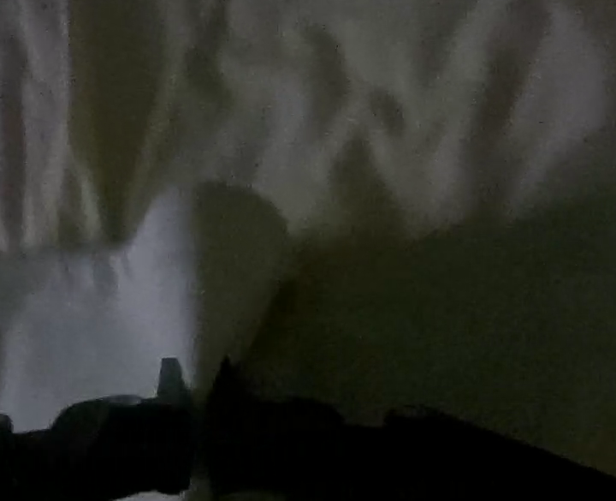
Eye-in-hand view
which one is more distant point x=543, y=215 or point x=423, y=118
point x=423, y=118

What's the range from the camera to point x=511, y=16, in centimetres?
18.2 cm

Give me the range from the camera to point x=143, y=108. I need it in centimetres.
26.0 cm

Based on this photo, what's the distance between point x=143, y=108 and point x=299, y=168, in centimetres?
9.3 cm

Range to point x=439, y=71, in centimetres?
18.9 cm

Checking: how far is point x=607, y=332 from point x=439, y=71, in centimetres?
9.3 cm

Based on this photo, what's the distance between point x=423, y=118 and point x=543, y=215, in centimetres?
4.8 cm

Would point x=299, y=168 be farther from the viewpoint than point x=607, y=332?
yes

